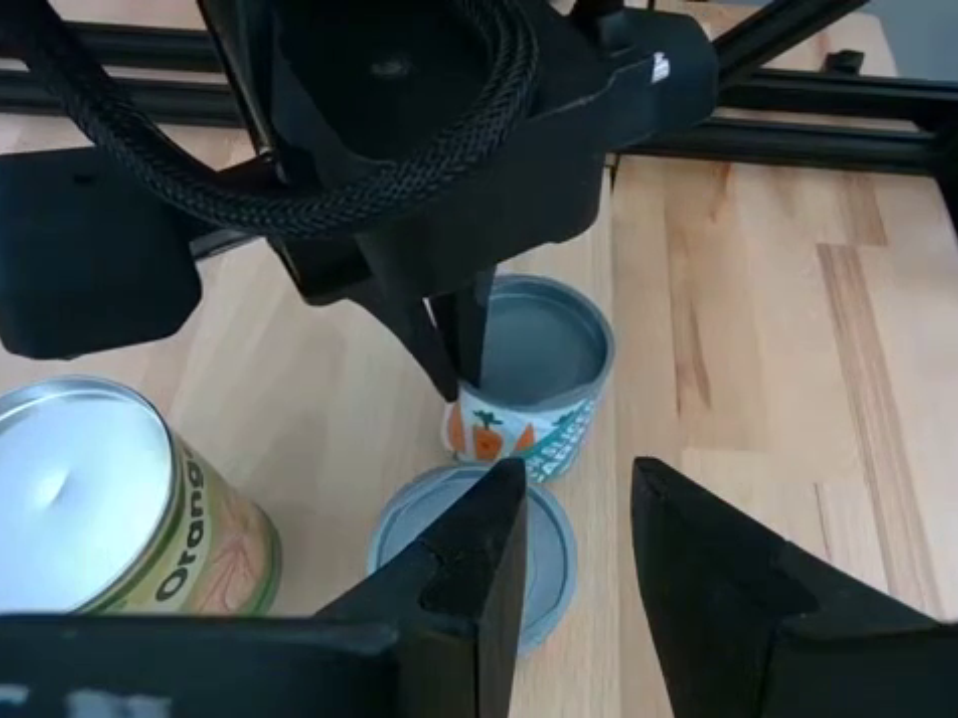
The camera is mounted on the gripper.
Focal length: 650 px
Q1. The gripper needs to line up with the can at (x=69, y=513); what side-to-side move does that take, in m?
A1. Left by 0.128 m

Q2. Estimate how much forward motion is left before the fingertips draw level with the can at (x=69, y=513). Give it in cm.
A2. About 5.0 cm

